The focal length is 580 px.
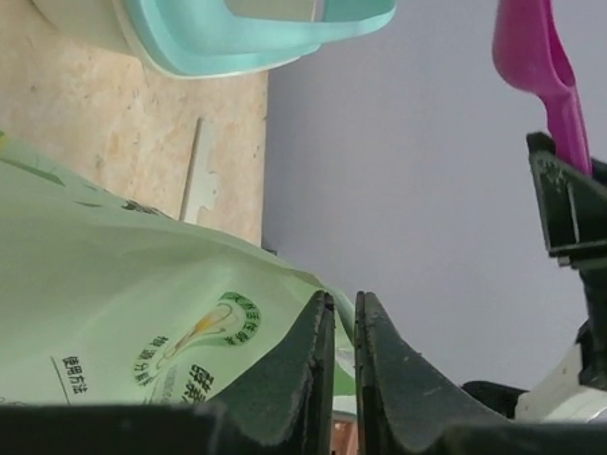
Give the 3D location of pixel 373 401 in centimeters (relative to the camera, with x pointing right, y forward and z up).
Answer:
(1.0, 8.2, -2.5)

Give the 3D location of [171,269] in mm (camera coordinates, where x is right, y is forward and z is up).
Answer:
(-35, 159, -11)

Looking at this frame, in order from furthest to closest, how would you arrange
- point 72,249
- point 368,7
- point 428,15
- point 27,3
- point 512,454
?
point 428,15 > point 368,7 > point 27,3 > point 72,249 > point 512,454

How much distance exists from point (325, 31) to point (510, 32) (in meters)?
0.17

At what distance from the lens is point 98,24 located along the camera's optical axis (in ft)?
1.16

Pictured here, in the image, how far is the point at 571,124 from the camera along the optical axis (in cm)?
39.7

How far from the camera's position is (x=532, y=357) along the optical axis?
980 millimetres

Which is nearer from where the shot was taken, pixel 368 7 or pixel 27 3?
pixel 27 3

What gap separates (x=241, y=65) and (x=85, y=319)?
34.6cm

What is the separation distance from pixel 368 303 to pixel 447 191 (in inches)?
32.83

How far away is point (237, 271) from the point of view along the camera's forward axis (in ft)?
0.54

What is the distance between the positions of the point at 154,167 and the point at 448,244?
55.3 centimetres

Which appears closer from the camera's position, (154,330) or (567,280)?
(154,330)

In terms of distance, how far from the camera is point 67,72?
0.43 metres

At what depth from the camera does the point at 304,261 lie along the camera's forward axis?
1.04 metres

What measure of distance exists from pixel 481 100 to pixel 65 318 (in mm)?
832

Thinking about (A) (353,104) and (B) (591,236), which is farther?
(A) (353,104)

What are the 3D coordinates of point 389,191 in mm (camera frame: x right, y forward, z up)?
(144, 958, 59)

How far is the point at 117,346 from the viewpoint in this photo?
15.7 centimetres

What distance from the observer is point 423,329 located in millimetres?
1019

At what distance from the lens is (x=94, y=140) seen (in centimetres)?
47.4

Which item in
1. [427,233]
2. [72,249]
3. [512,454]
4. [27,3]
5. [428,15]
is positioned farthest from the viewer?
[427,233]

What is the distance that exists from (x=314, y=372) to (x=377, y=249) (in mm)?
911
